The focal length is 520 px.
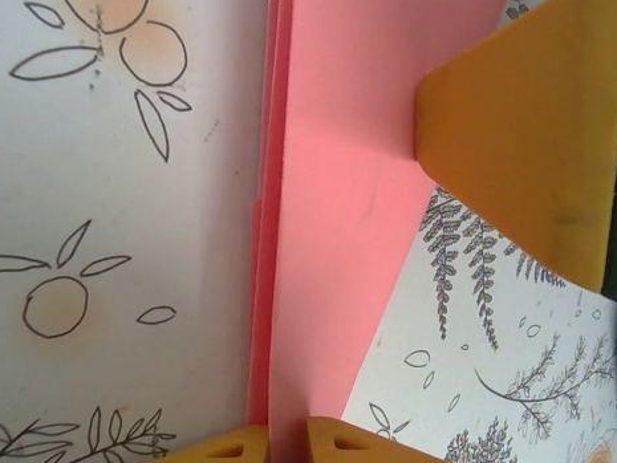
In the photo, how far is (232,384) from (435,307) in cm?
5.8

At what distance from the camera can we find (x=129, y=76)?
70 millimetres

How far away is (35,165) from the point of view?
63 millimetres

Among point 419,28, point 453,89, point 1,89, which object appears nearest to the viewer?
point 1,89

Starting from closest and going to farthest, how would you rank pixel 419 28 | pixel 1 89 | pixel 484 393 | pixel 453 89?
pixel 1 89 → pixel 453 89 → pixel 419 28 → pixel 484 393

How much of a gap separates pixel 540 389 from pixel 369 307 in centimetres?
9.8

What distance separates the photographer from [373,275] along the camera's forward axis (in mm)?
106

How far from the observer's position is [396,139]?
0.102 metres

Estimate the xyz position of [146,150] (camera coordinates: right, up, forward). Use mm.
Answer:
(-23, 11, 72)

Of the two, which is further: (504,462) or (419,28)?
(504,462)

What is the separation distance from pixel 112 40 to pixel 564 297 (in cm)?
16.2

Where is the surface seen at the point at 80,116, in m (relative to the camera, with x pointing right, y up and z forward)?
(-0.029, 0.015, 0.066)

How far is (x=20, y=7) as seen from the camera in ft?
0.196

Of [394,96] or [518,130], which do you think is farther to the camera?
[394,96]

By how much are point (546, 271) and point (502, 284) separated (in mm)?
27

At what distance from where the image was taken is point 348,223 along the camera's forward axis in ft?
0.320

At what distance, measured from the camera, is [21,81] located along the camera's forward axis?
61mm

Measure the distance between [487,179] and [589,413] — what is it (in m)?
0.177

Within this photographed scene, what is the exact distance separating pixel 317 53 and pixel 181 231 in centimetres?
3.7

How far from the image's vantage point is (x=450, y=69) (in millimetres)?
84

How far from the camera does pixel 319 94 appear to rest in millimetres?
89

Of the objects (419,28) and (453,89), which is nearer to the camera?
(453,89)

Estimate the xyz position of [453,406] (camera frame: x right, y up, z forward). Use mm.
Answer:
(38, -46, 136)
